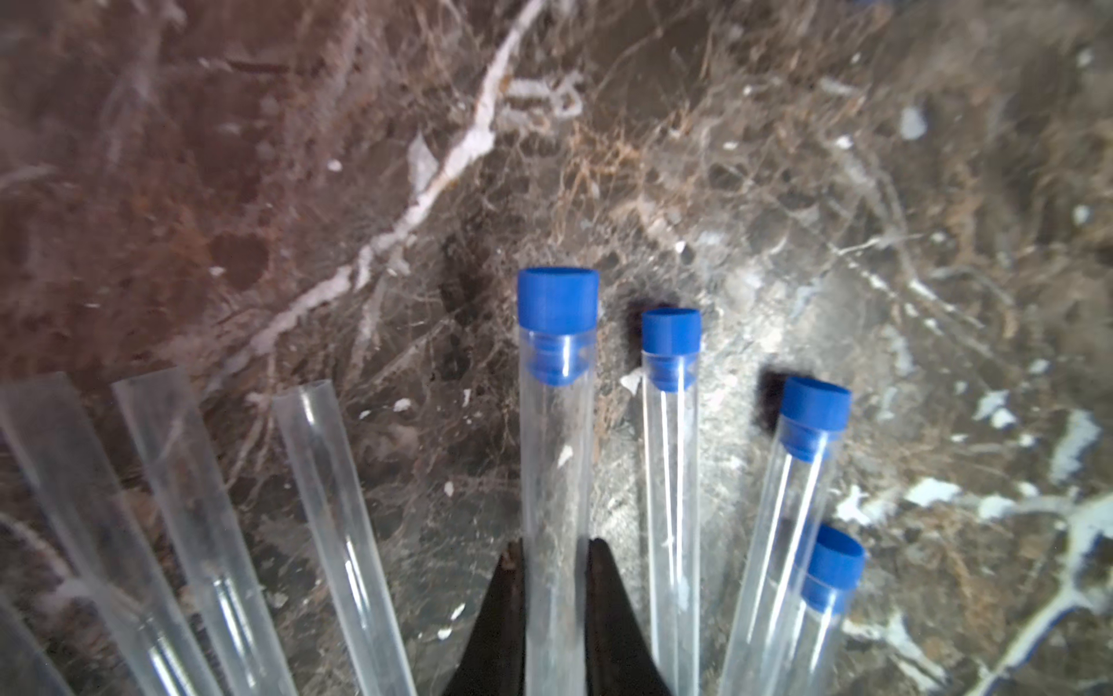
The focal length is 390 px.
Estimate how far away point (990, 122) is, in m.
0.104
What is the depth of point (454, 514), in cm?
12.5
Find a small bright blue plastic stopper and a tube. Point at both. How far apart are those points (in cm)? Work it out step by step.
Small bright blue plastic stopper: at (817, 402), depth ≈ 10.3 cm
Tube: at (307, 409), depth ≈ 11.9 cm
Difference across the image ≈ 14.5 cm
Depth difference = 11.9 - 10.3 = 1.6 cm
Straight-line distance = √(difference across the image² + depth difference²) = √(14.5² + 1.6²) = 14.6 cm
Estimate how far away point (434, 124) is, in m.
0.107
